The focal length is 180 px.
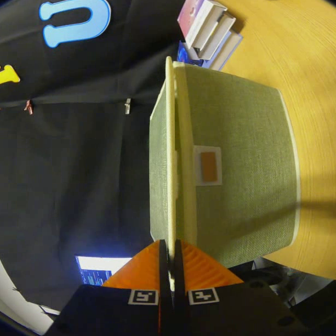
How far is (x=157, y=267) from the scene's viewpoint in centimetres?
9.7

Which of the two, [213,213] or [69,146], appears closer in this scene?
[213,213]

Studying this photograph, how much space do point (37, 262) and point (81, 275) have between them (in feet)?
1.324

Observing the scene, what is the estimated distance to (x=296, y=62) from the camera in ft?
0.576

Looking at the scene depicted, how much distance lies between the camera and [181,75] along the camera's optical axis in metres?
0.173

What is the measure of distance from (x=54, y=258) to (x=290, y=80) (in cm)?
134.9

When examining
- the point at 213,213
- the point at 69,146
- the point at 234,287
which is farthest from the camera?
the point at 69,146

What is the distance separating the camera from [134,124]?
1060 millimetres

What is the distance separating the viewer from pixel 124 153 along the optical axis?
102.7 centimetres

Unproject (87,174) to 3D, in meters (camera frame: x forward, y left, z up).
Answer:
(0.964, 0.464, -0.043)

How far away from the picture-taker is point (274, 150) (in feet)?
0.661

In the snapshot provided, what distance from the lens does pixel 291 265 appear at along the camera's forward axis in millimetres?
197

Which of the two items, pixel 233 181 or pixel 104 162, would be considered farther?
pixel 104 162

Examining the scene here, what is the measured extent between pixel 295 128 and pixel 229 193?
0.551 feet

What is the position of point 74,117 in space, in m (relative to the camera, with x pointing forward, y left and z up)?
(0.982, 0.585, 0.362)

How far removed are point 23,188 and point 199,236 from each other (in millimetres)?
1148

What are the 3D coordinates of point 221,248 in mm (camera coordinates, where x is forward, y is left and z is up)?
(169, -57, -100)

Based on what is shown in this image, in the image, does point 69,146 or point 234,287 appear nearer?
point 234,287

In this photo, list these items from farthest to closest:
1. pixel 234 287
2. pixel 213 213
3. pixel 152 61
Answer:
pixel 152 61 > pixel 213 213 > pixel 234 287

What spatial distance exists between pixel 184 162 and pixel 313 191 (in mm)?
195

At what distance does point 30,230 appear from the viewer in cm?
80.6

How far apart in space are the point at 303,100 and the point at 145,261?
294 millimetres

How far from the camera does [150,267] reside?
9.7 centimetres
